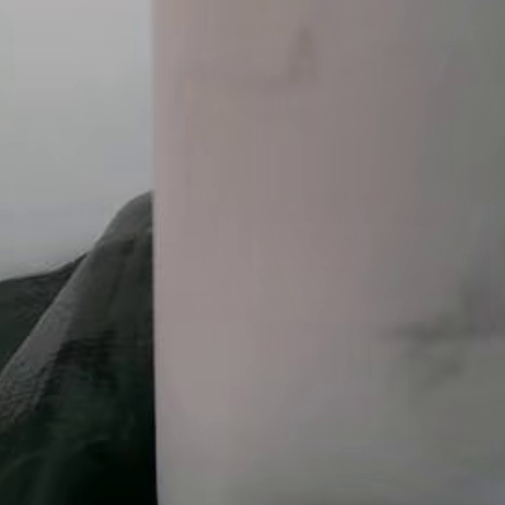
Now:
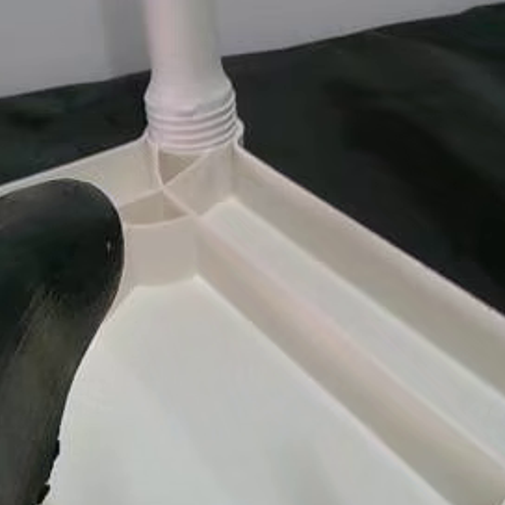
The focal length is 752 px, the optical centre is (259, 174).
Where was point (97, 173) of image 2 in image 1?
out of view
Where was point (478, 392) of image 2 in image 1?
out of view
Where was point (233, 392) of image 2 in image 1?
out of view
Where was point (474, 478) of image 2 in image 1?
out of view
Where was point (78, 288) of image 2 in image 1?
on the gripper
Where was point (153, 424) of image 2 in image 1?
out of view
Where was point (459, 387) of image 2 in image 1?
out of view
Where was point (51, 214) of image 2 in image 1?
on the gripper
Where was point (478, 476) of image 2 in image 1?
out of view
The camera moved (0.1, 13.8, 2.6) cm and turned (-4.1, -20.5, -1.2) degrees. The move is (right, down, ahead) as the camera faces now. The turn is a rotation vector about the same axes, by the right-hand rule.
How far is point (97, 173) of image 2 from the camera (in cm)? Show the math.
Same point in image 1: out of view, so can't triangulate
Estimated depth ≈ 39.0 cm
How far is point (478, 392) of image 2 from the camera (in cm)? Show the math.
Same point in image 1: out of view, so can't triangulate
Estimated depth ≈ 27.5 cm
